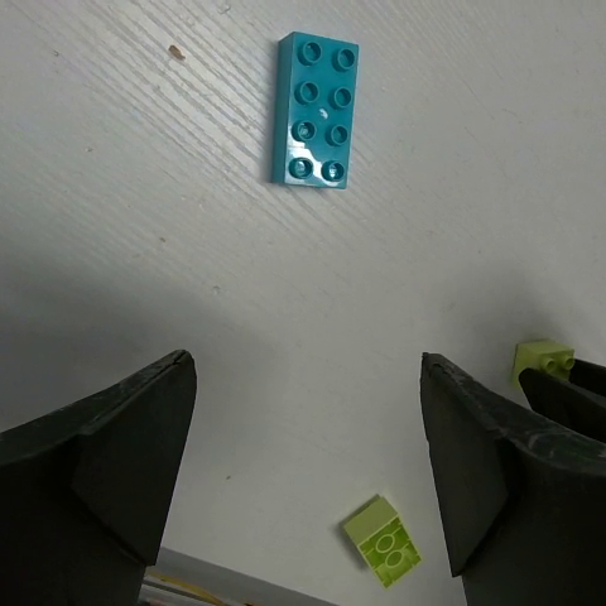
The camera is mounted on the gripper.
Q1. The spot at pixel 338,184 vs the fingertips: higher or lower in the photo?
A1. higher

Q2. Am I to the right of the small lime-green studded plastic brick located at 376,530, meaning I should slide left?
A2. no

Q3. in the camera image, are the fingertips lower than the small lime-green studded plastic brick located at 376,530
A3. no

